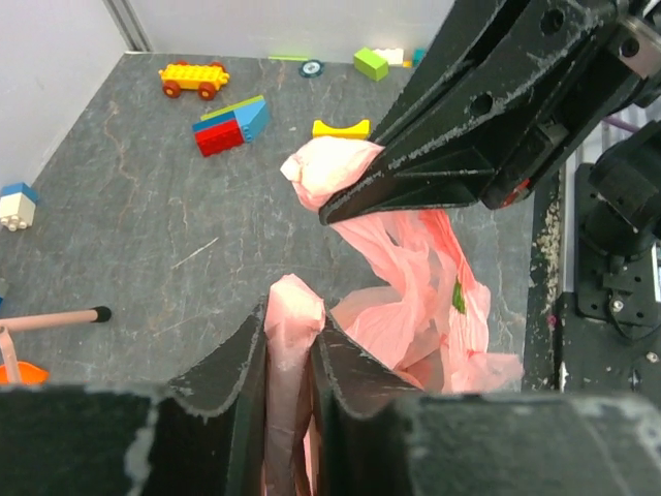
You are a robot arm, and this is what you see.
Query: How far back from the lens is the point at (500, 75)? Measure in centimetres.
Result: 16 cm
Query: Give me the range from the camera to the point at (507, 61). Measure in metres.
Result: 0.16 m
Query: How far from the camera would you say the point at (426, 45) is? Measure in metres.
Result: 0.70 m
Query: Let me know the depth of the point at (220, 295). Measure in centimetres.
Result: 52 cm
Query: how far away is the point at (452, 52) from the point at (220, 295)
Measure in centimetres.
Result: 41 cm
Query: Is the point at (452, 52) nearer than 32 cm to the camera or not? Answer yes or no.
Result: Yes
